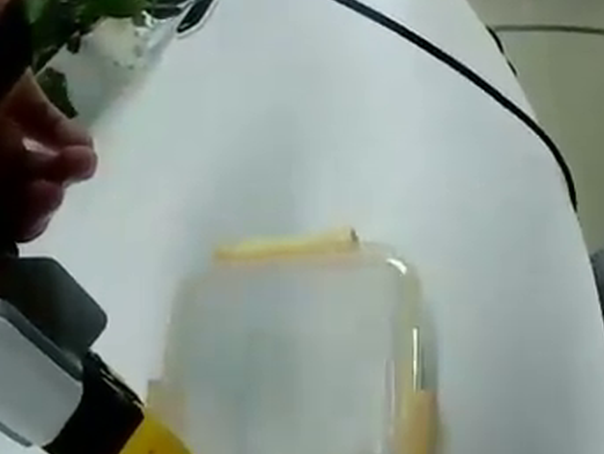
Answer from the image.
Compare the surface at [534, 349] with the surface at [324, 331]: which one is closer to the camera? Return JSON.
Answer:
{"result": "surface at [534, 349]"}
From the camera, how far is the surface at [191, 182]? In inches, please. Return JSON.
Answer:
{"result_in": 12.8}
Let me know the depth of the surface at [478, 118]. In inches, please. Return JSON.
Answer:
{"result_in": 9.7}
How far away does the surface at [155, 29] sit from the point where this was shot? In inches, please. Return JSON.
Answer:
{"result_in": 23.7}
What depth does the camera see the surface at [564, 64] at? In inches, please. Return JSON.
Answer:
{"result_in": 47.3}
Let me check the distance from the surface at [564, 64] to the surface at [324, 331]. In inches, please. Return JSON.
Answer:
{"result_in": 65.6}
depth from camera for the surface at [381, 261]
In inches, please. Return JSON.
Answer:
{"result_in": 8.6}
Now find how far the surface at [381, 261] is from the surface at [191, 182]. In inches, please. Return JSON.
Answer:
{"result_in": 7.6}
